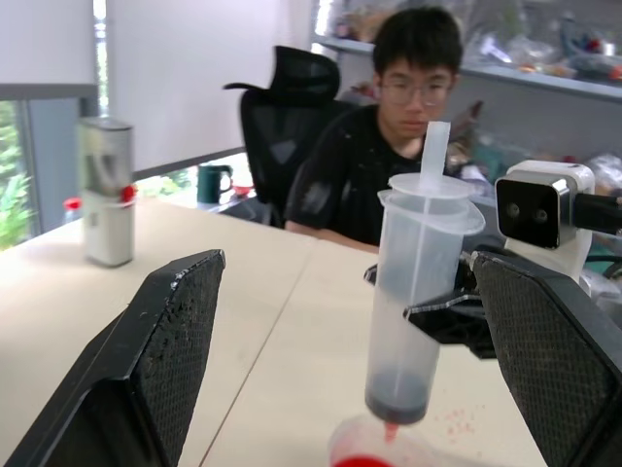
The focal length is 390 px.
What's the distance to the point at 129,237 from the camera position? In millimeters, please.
about 542 millimeters
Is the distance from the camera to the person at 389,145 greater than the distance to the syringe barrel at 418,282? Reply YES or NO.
YES
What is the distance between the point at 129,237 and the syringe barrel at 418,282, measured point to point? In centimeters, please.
about 46.6 centimeters
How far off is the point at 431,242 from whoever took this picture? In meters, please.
about 0.187 meters
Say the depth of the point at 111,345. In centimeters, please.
about 6.3 centimeters
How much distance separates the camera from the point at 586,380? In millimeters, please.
about 62 millimeters
